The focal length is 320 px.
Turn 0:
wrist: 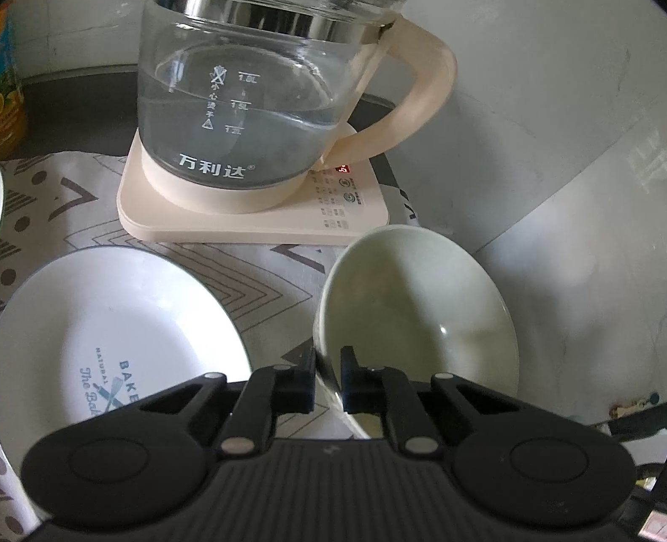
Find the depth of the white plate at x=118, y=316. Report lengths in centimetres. Approximately 16.8 cm.
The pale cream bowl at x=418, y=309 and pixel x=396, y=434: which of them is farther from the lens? The pale cream bowl at x=418, y=309.
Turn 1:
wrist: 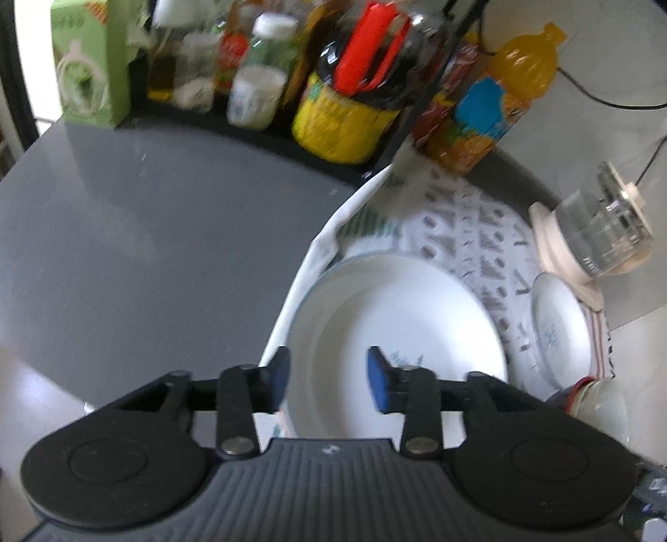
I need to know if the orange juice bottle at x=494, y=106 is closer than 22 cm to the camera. Nope.
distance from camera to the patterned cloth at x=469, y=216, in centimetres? Approximately 41.1 cm.
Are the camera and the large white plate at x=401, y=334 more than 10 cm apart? Yep.
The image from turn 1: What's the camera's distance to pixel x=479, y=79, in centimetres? Approximately 33.4 cm.
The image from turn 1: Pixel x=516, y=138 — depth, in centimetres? Approximately 44.3 cm.
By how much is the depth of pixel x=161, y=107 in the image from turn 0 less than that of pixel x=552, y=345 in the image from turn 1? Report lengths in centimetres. 22.0 cm.
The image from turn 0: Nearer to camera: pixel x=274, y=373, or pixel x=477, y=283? Pixel x=274, y=373.
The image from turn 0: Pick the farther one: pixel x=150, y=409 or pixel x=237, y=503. Pixel x=150, y=409.
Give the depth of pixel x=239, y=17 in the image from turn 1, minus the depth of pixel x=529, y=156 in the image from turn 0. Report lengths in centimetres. -26.5 cm.
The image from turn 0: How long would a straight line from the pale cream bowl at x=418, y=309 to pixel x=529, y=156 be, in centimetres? Approximately 49.8 cm.
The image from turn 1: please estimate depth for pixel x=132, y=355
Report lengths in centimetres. Approximately 19.9 cm.
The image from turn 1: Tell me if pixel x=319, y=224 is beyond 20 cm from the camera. Yep.
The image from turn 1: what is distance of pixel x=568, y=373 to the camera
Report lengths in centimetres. Approximately 35.0 cm.
